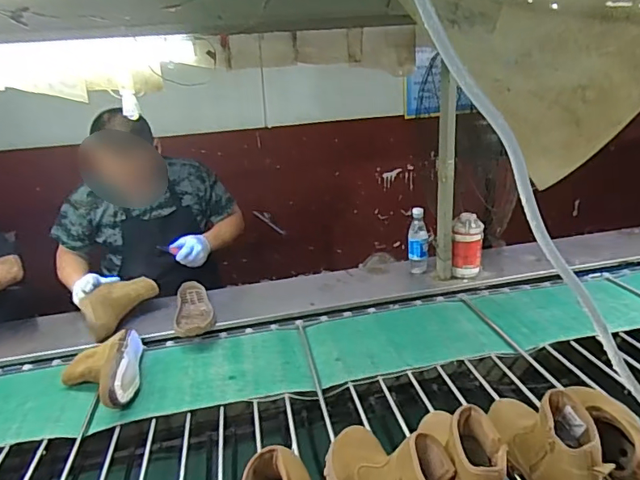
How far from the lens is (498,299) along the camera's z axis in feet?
4.511

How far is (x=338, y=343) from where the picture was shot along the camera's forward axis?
123.9cm

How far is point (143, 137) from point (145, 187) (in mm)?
178

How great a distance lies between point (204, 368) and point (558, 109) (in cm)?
103.9

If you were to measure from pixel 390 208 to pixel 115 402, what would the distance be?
2.030 metres

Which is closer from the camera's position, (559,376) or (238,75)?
(559,376)

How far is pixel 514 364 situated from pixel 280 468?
70.4cm

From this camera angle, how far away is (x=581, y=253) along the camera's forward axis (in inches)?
62.74

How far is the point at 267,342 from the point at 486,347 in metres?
0.551

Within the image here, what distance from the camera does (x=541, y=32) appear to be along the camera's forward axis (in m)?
0.323

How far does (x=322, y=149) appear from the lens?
102.51 inches

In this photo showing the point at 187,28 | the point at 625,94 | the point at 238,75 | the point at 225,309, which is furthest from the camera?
the point at 238,75

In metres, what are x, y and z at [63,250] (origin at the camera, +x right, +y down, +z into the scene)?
(-0.830, 0.036, 1.601)

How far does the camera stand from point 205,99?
7.314 ft

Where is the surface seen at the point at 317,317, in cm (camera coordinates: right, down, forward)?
(-0.5, 21.6, 136.5)

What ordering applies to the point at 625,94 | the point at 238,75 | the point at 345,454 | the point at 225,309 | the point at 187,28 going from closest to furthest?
the point at 625,94 → the point at 345,454 → the point at 187,28 → the point at 225,309 → the point at 238,75

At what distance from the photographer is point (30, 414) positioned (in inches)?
42.16

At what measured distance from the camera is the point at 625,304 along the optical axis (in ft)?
4.358

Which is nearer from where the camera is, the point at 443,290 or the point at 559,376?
the point at 559,376

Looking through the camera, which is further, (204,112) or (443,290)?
(204,112)

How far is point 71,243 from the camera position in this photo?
159.9 centimetres

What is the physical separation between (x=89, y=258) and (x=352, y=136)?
1.497m

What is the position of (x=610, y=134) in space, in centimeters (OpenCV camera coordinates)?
(22.3, -8.1, 36.9)
